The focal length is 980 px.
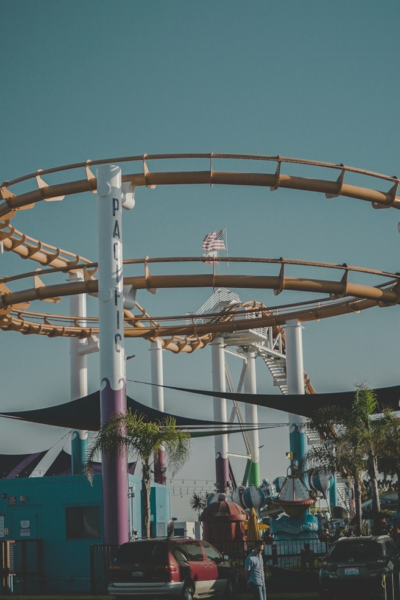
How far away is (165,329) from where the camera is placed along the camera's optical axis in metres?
40.5

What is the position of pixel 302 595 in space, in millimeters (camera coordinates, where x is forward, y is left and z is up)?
(24656, -2602, -7482)

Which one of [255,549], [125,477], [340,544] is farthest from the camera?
[125,477]

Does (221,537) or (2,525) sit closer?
(2,525)

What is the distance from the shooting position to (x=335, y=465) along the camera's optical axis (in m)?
33.8

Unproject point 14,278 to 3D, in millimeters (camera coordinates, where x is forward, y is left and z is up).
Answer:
(33625, 6325, 717)

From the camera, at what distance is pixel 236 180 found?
28763 millimetres

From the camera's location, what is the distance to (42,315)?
3950 cm

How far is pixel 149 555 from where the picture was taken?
2170 centimetres

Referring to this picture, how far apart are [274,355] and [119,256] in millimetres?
26747

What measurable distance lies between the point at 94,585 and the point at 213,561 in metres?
4.76

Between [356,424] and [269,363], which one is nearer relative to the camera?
[356,424]

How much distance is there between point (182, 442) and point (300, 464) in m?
12.7

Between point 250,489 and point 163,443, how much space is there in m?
16.8

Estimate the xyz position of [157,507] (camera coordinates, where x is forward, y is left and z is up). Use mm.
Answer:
(35452, 1538, -7512)

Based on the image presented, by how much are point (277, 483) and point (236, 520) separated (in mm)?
20048

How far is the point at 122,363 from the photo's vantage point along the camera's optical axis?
2857 cm

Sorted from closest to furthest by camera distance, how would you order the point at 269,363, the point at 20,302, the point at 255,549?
1. the point at 255,549
2. the point at 20,302
3. the point at 269,363

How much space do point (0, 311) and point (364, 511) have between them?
26439 millimetres

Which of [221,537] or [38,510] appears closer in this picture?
[38,510]

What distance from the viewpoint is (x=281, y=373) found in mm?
58399

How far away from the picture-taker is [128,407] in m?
33.5

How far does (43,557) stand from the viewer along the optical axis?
28.8 meters
